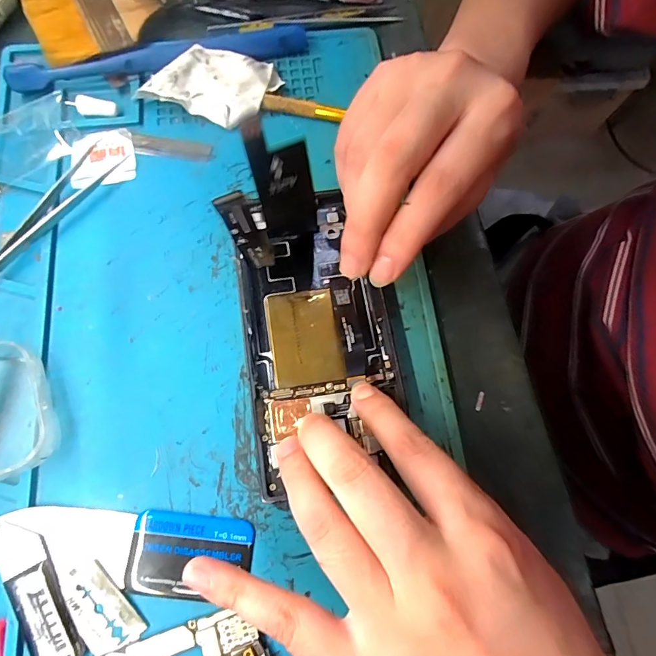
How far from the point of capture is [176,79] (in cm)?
25.5

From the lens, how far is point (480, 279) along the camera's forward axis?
23.6 cm

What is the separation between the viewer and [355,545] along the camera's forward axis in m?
0.140

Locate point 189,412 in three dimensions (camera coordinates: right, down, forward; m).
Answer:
(-0.071, 0.043, 0.205)

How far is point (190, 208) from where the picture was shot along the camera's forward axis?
244 mm

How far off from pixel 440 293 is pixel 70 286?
0.205 metres

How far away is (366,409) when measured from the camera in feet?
0.624

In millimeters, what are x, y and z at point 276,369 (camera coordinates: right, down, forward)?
(-27, 22, 212)

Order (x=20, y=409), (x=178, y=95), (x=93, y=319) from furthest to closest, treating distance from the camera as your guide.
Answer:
(x=178, y=95) → (x=93, y=319) → (x=20, y=409)

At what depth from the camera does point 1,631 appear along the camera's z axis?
16.4 cm

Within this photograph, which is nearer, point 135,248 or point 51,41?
point 135,248

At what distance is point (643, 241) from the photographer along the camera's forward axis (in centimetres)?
30.2

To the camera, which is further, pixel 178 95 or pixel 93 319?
pixel 178 95

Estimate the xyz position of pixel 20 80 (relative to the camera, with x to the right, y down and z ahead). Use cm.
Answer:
(-18.8, -15.0, 25.2)

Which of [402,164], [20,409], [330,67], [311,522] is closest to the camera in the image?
[311,522]

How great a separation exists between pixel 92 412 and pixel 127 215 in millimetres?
115

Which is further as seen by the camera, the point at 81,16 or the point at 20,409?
the point at 81,16

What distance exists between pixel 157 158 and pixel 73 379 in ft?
0.460

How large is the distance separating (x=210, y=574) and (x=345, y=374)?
10.6 cm

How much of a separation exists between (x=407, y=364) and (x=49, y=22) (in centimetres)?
31.0

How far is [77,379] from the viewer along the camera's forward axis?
0.207m

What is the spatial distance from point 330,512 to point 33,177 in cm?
25.0

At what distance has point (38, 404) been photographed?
19.5 cm
